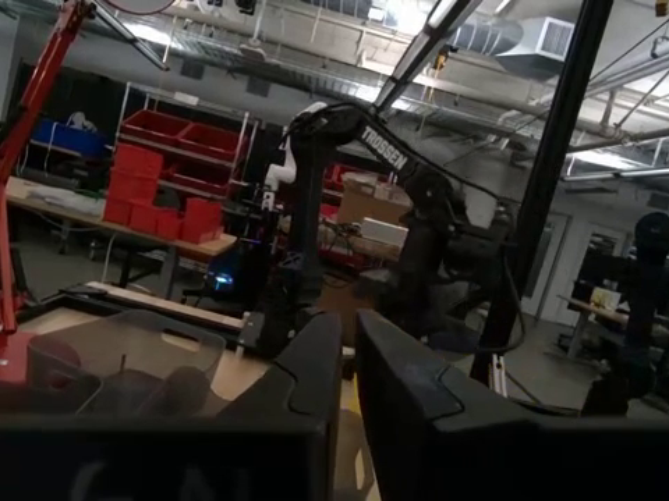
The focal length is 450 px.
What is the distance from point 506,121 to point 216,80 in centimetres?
309.8

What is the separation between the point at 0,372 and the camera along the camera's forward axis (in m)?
0.457

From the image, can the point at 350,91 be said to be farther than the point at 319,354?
Yes

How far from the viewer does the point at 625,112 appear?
4066mm

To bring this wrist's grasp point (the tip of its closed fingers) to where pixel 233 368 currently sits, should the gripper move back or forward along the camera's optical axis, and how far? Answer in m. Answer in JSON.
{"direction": "forward", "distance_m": 0.563}

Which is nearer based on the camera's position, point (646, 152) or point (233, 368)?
point (233, 368)

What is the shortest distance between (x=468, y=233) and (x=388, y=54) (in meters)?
4.050

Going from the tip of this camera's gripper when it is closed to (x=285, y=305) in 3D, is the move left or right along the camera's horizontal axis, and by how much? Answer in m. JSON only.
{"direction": "left", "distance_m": 0.087}

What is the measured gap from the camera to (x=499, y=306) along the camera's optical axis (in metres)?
0.743

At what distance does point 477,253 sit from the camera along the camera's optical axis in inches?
23.28

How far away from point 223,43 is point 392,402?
5109 mm

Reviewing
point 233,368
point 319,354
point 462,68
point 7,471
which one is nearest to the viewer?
point 7,471

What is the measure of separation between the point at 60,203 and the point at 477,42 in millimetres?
3044

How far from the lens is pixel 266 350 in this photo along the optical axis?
752 mm

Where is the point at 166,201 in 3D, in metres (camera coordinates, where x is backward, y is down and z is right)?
(-2.258, -0.251, -0.856)

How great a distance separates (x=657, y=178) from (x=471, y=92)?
2367mm

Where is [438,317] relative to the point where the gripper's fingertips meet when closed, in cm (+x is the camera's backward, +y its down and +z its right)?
(-49.3, 7.0, 13.2)

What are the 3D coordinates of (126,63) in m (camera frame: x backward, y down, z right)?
(-4.667, -1.985, -2.208)

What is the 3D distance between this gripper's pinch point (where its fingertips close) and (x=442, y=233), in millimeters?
523

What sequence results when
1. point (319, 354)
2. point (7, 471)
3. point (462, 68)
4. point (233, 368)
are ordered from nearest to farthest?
point (7, 471), point (319, 354), point (233, 368), point (462, 68)

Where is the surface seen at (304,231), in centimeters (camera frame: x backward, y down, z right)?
(-74.3, -3.1, -5.0)

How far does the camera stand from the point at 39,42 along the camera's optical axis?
179.61 inches

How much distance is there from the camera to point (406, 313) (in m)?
0.618

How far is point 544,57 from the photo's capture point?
3.351 meters

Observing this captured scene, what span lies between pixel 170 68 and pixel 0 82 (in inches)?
68.34

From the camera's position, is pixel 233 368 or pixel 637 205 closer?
pixel 233 368

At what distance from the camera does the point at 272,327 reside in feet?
2.463
